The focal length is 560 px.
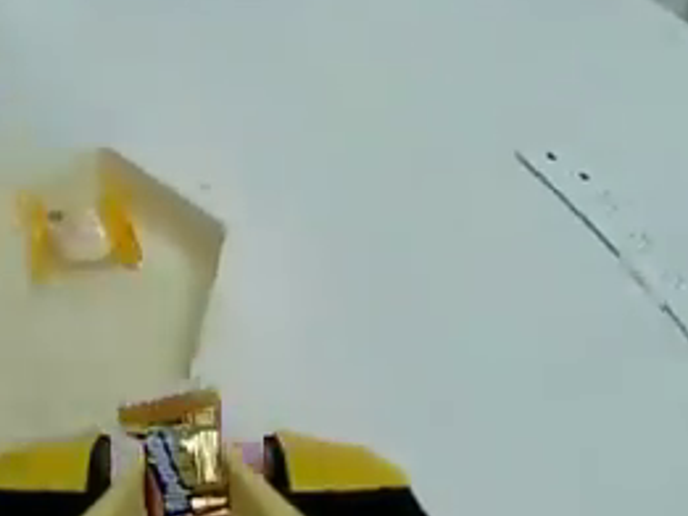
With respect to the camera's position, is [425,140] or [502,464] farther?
[425,140]

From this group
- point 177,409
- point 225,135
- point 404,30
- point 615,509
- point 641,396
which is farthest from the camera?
point 404,30

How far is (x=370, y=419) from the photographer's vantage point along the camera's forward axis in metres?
0.297

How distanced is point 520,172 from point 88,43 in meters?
0.420

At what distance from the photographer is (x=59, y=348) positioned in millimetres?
281

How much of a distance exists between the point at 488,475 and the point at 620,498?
9.4 cm

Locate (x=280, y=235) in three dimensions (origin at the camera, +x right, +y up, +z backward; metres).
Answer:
(-0.041, 0.015, -0.363)

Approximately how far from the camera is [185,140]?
1.331 feet

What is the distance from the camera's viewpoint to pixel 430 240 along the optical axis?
0.382 m

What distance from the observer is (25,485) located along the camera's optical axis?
76mm

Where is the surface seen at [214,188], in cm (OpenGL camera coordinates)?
(-9.0, 4.9, -38.1)

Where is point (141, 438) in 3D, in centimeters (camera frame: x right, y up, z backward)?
(-4.7, -4.5, -12.3)

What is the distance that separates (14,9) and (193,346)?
491mm

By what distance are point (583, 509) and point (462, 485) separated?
3.18 inches

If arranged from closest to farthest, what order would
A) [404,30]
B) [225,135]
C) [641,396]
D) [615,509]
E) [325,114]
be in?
[615,509]
[641,396]
[225,135]
[325,114]
[404,30]

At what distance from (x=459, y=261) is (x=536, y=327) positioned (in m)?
0.070

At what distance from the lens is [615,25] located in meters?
0.677

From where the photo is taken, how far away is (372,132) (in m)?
0.442

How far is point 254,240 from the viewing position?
14.06 inches

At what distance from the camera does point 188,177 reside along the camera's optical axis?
15.04 inches

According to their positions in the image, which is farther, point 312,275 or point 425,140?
point 425,140

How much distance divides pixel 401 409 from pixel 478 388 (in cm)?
5.0

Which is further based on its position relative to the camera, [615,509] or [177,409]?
[615,509]
